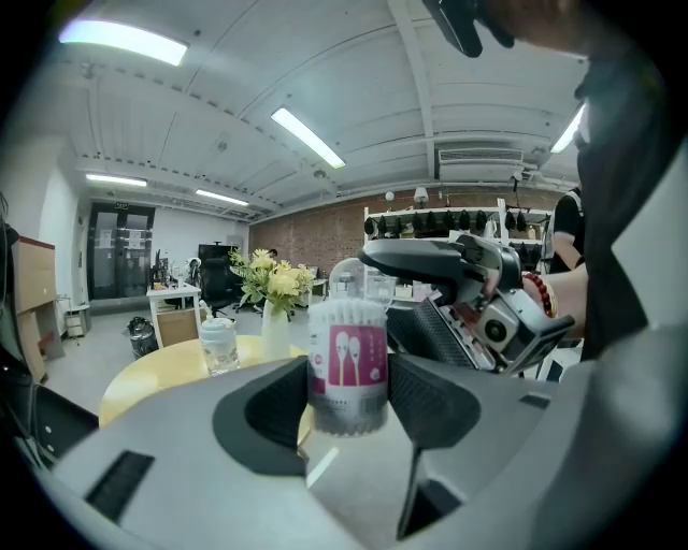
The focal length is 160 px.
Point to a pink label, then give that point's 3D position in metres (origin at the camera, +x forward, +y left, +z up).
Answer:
[347,361], at (0.075, -0.002, -0.042)

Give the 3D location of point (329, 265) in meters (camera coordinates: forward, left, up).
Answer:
(3.509, 0.309, 0.239)

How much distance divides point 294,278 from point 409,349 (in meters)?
0.304

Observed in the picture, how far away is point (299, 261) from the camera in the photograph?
3909mm

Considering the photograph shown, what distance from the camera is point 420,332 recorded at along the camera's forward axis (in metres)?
0.130

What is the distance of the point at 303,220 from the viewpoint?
3.826 meters

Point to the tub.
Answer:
(347, 283)

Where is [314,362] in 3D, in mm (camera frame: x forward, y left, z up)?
(82, 16, -47)

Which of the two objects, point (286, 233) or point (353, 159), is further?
point (286, 233)

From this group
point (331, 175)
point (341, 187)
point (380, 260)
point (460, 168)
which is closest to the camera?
point (380, 260)

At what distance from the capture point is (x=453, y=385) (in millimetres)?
48

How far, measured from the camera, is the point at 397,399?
2.98 inches

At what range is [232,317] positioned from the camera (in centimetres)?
278.8

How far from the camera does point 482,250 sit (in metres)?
0.132

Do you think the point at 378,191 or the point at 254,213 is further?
the point at 254,213

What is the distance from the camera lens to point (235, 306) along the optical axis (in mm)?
3284

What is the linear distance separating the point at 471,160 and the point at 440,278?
2.793 m

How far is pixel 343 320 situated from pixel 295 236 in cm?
420.9

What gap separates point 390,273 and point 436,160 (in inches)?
117.66
